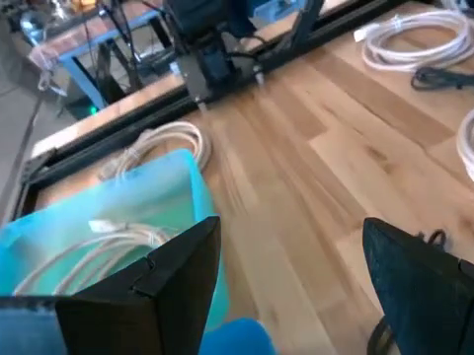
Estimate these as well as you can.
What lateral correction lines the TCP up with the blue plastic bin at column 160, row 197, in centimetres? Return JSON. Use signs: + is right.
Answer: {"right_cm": -15.1}
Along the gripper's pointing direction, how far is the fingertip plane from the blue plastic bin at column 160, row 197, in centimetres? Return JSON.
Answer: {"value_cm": 27.4}
